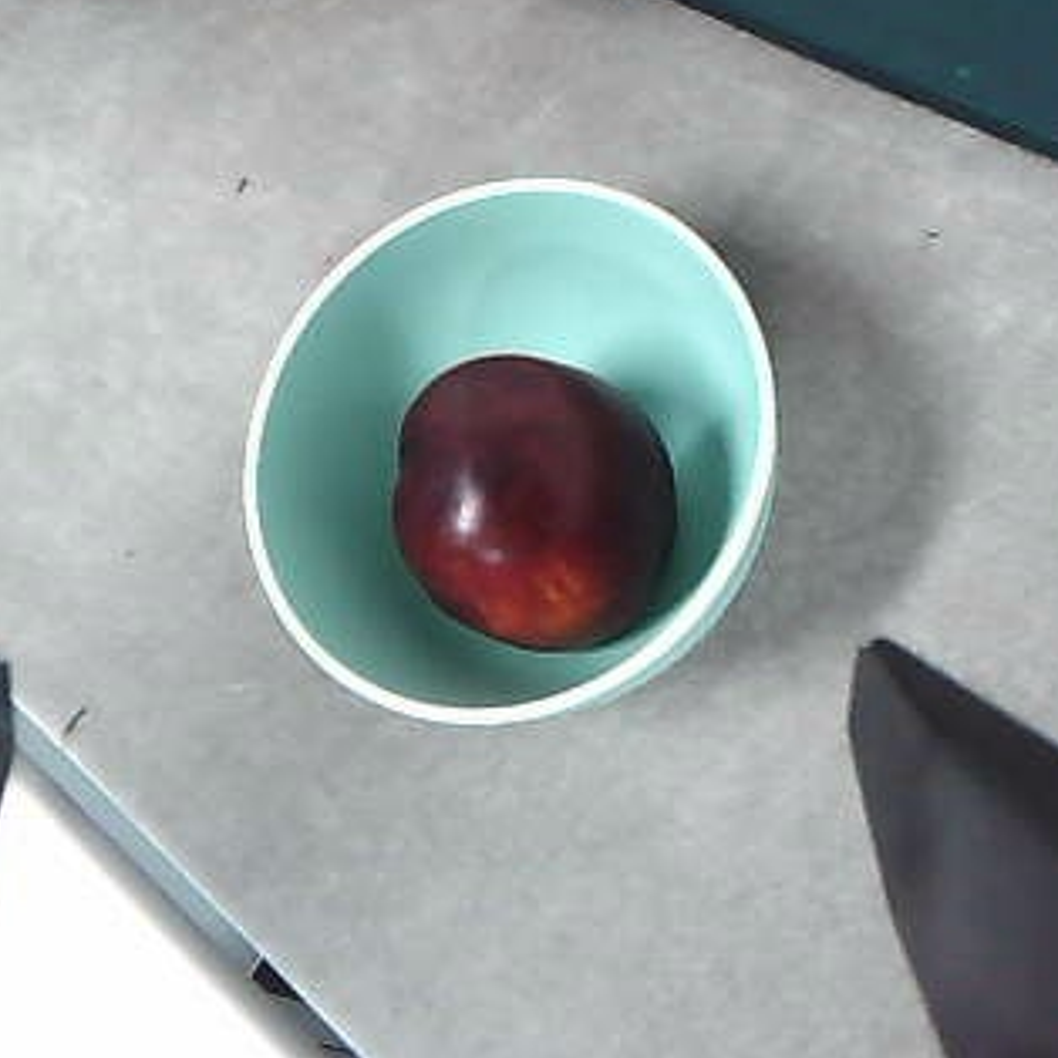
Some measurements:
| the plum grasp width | 0.061 metres |
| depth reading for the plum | 0.309 metres |
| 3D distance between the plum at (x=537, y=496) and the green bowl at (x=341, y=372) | 0.071 metres |
